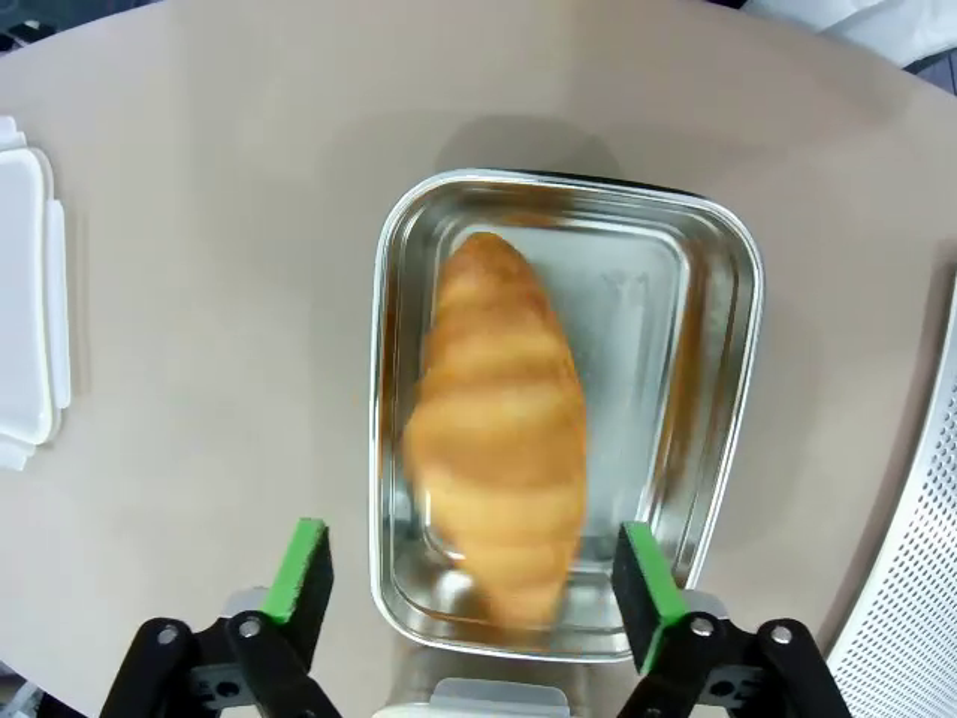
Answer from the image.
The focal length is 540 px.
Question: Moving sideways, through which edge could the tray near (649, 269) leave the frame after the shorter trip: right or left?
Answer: right

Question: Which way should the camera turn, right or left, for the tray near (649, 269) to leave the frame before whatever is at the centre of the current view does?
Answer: left

